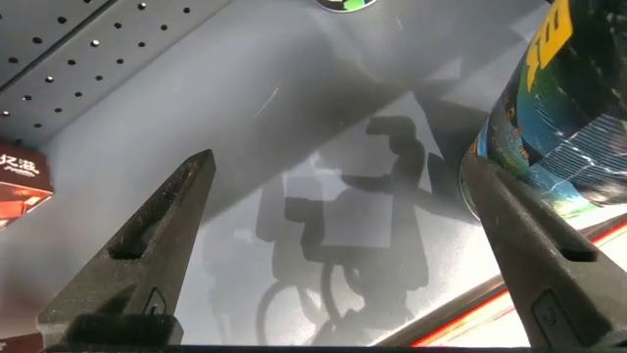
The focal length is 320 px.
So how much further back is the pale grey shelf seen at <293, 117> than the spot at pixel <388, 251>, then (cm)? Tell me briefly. Something like 4.1 cm.
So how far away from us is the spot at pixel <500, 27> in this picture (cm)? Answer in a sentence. Its depth is about 21.1 cm.
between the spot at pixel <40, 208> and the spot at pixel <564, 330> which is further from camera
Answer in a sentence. The spot at pixel <40, 208> is further away.
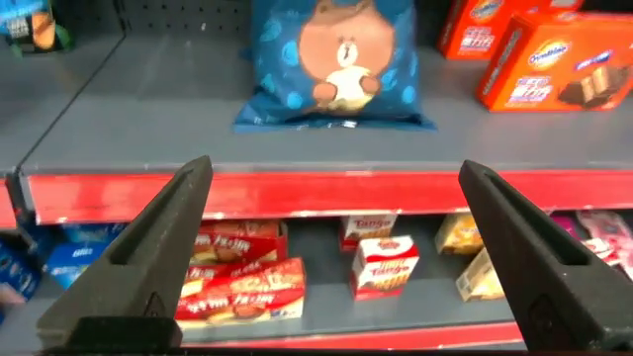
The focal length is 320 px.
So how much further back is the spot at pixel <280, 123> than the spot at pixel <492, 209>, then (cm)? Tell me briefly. Something like 23.9 cm.
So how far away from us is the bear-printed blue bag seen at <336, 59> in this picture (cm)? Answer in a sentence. Its depth is about 30.9 cm.
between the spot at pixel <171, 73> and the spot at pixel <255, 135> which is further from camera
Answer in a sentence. The spot at pixel <171, 73> is further away.
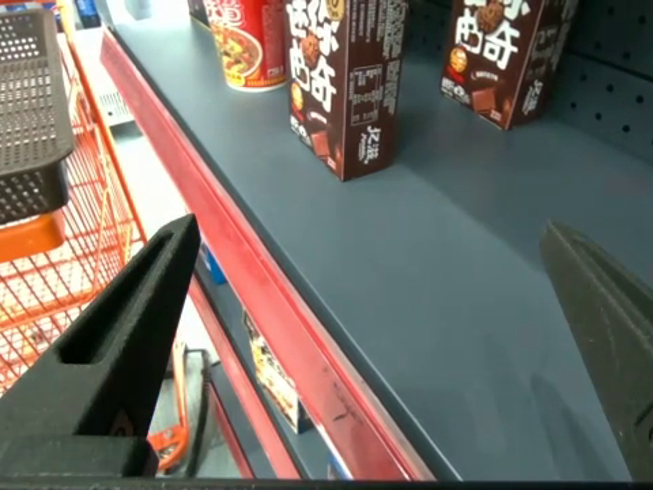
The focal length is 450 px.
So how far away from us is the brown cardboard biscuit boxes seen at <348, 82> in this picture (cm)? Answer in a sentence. Its depth is about 29.9 cm.
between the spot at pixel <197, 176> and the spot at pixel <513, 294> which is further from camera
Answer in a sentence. The spot at pixel <197, 176> is further away.
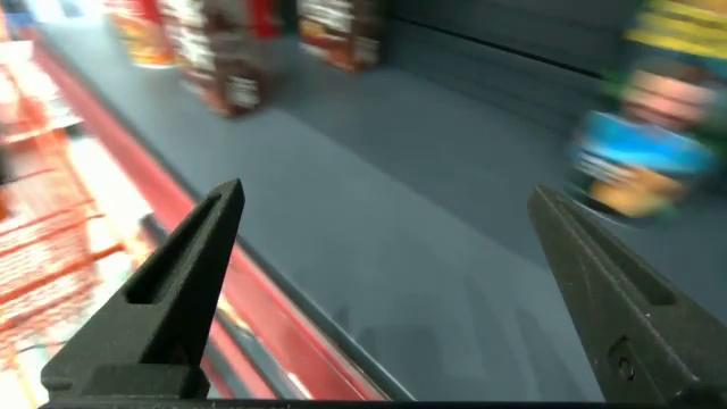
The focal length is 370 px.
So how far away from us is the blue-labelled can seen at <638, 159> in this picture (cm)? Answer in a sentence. Its depth is about 26.2 cm.
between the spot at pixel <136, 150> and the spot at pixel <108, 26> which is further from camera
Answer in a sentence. The spot at pixel <108, 26> is further away.
